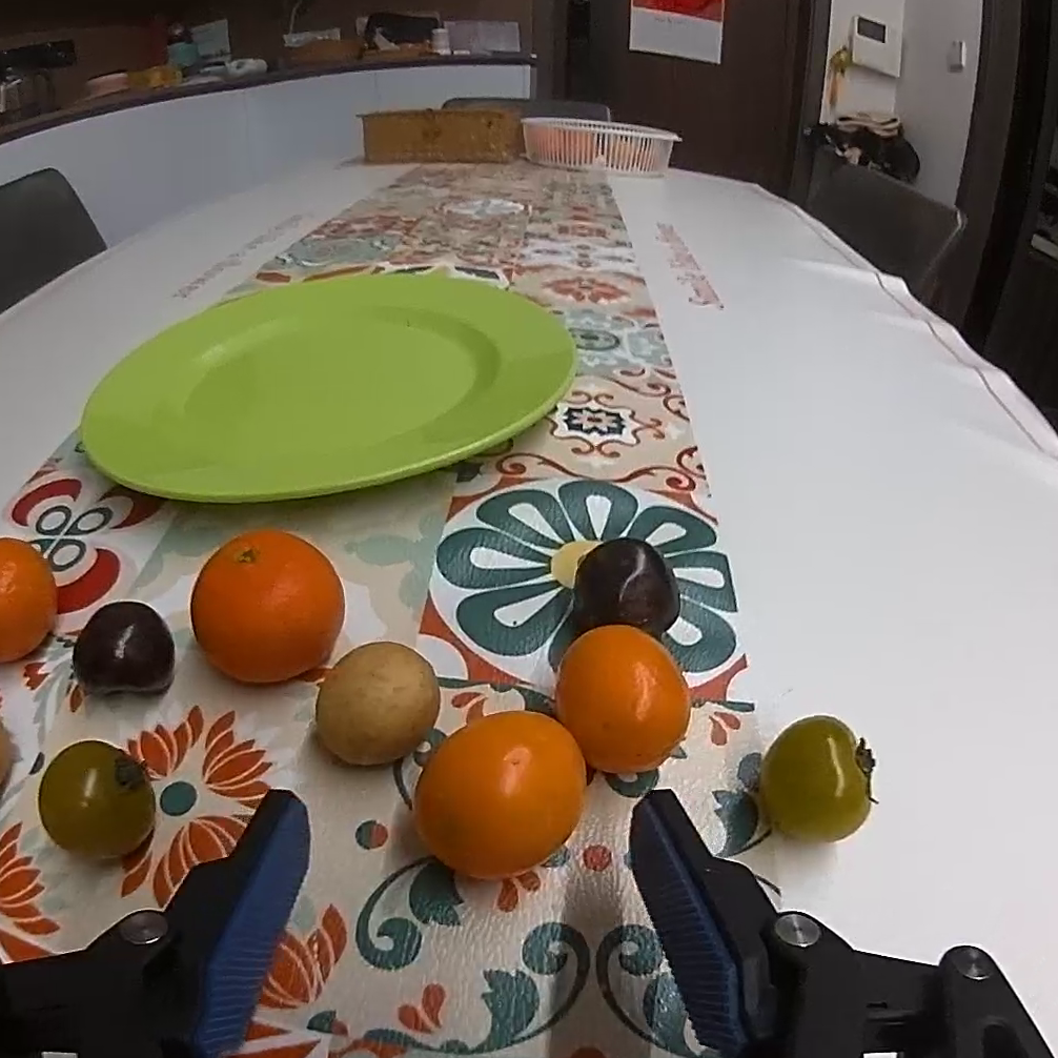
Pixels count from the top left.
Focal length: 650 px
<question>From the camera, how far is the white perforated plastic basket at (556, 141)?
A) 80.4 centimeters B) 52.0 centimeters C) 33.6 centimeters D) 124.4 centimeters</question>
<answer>A)</answer>
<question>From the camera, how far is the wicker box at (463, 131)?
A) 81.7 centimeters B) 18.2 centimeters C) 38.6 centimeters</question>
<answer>A)</answer>
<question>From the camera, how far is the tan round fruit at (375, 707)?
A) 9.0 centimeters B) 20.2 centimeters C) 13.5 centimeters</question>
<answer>C)</answer>
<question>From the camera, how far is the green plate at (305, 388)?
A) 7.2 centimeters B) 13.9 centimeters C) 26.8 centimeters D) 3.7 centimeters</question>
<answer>C)</answer>
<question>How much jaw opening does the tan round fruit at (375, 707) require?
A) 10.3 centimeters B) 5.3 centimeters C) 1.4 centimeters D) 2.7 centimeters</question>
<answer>D)</answer>
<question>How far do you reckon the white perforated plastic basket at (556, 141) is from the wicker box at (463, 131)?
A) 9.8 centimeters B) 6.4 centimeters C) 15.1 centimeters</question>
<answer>C)</answer>
